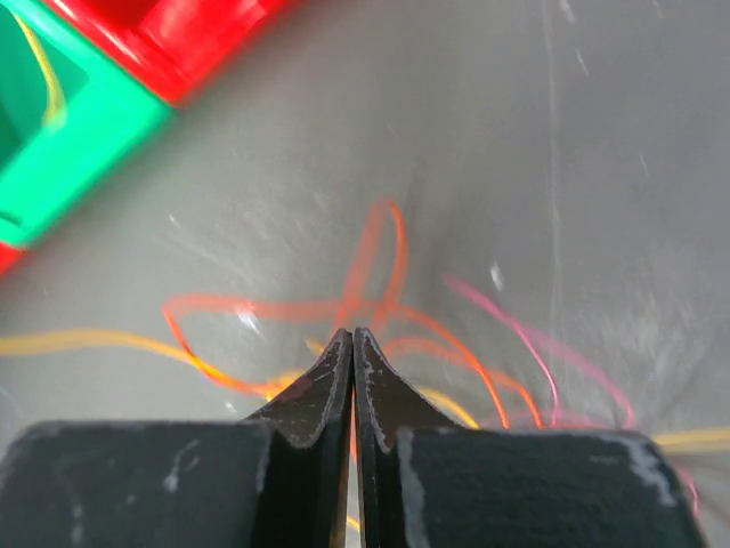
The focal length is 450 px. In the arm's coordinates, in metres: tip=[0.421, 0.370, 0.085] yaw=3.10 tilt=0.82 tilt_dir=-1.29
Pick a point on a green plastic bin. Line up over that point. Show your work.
Green plastic bin: pixel (51, 162)
Where the gripper would land: (397, 308)
Error right in the picture ≈ -0.153 m
Error up in the picture ≈ 0.065 m
Picture right, in the arm's axes = (cos(yaw), sin(yaw)) = (cos(3.10), sin(3.10)) = (-0.999, 0.042)
Picture up, in the arm's axes = (-sin(yaw), cos(yaw)) = (-0.042, -0.999)
Move = error right * picture right + error up * picture up = -0.153 * (-0.999, 0.042) + 0.065 * (-0.042, -0.999) = (0.150, -0.071) m
New position = tip + move = (0.421, 0.370) + (0.150, -0.071) = (0.571, 0.299) m
Length of the move = sqrt(0.150^2 + (-0.071)^2) = 0.166 m
Lined up to begin with (within 0.02 m)? 0.166 >= 0.02, so no
